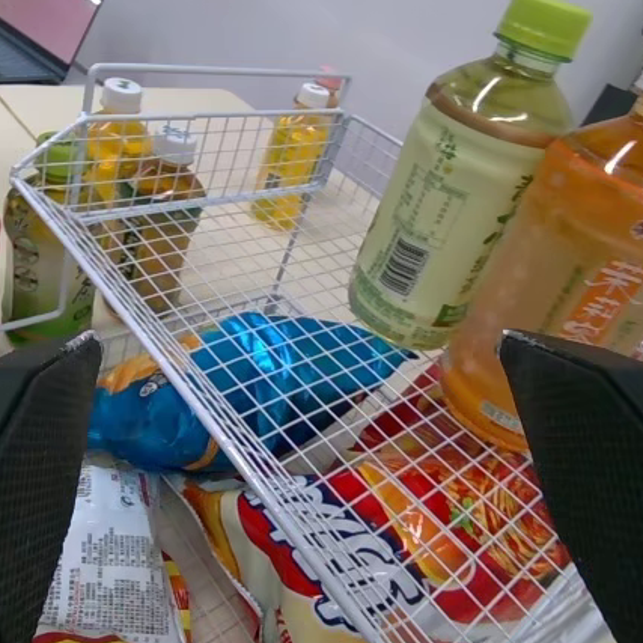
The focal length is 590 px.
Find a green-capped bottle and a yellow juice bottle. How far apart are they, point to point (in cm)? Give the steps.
Green-capped bottle: at (485, 125), depth ≈ 23.7 cm
Yellow juice bottle: at (297, 142), depth ≈ 60.1 cm
Offset across the image ≈ 10.2 cm
Depth offset = 60.1 - 23.7 = 36.4 cm
Distance = √(offset across the image² + depth offset²) = √(10.2² + 36.4²) = 37.8 cm
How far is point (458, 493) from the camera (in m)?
0.273
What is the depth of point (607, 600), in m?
0.075
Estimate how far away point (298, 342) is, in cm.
33.2
